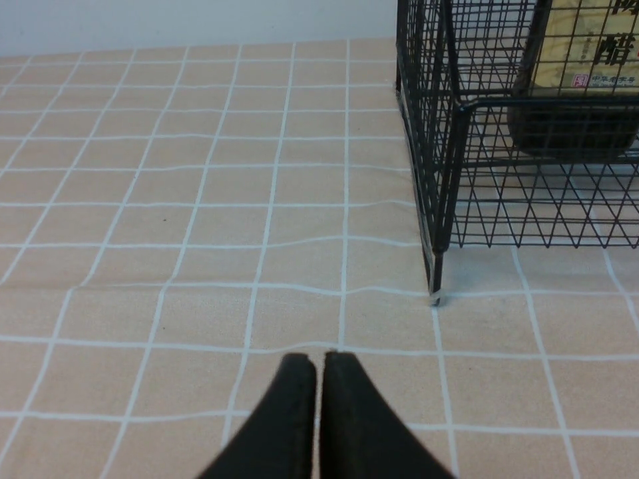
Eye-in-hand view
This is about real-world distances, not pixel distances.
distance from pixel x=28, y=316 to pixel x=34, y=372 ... 4 cm
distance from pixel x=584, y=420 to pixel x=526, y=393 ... 3 cm
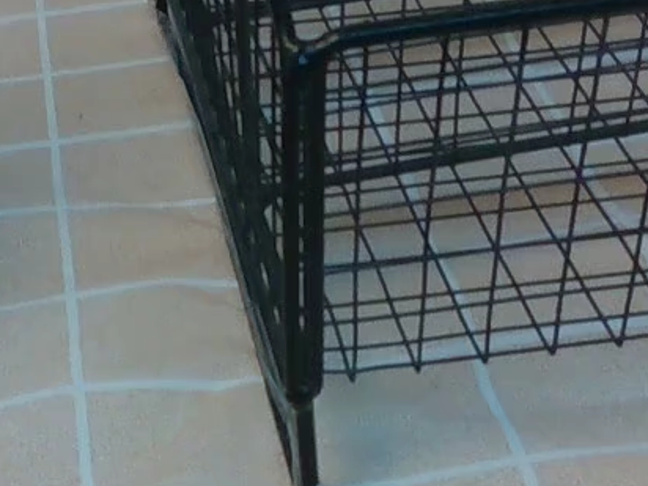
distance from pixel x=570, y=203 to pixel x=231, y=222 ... 9 cm
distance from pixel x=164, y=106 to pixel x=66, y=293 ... 10 cm
